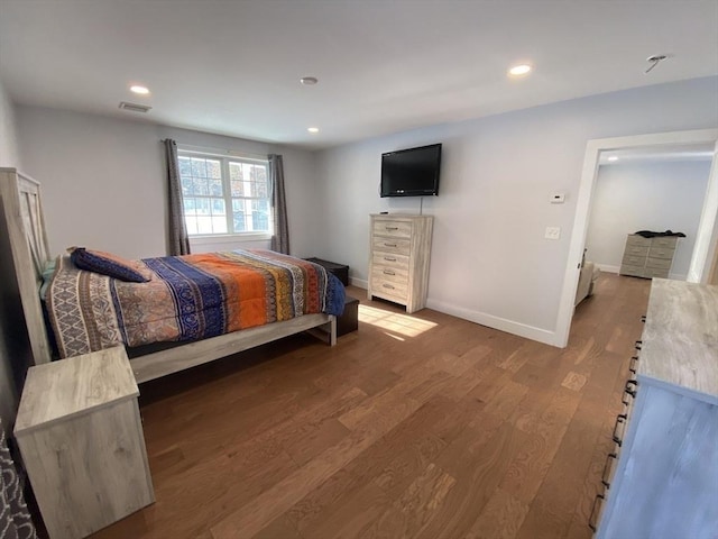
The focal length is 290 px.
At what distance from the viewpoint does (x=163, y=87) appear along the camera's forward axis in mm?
2604

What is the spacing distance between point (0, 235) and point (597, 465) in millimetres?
3362

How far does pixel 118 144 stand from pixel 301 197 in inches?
107

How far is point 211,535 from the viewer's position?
1.25 m

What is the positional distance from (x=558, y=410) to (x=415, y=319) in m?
1.83

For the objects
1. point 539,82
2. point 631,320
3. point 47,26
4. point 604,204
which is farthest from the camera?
point 604,204

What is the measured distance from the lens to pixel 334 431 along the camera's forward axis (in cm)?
184

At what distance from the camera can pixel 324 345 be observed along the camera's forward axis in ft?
9.82

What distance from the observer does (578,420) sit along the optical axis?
1.98 meters

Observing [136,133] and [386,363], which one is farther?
[136,133]

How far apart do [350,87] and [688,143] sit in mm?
2672

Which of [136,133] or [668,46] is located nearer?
[668,46]

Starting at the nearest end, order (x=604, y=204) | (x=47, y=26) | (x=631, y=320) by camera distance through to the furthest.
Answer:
1. (x=47, y=26)
2. (x=631, y=320)
3. (x=604, y=204)

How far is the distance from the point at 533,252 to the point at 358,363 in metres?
2.19

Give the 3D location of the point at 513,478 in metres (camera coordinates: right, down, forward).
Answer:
(0.82, 1.11, 1.55)

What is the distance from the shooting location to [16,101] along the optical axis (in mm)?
2988

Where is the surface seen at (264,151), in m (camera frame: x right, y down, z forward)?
(-1.59, -1.99, 4.95)

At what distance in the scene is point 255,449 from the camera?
5.57 feet

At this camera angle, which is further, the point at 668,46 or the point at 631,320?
the point at 631,320

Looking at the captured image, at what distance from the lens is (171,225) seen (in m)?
4.12

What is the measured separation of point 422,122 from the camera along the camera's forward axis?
3.62 metres

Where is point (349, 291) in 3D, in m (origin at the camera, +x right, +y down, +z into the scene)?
(-0.16, 0.37, 4.99)

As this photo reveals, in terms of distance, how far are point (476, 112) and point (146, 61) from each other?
300cm
